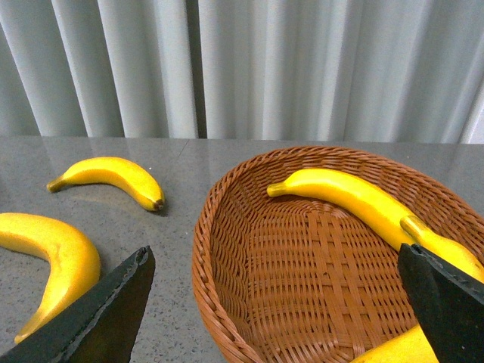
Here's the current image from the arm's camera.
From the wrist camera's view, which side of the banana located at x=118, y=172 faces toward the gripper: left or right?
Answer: right
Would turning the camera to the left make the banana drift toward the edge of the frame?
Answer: no
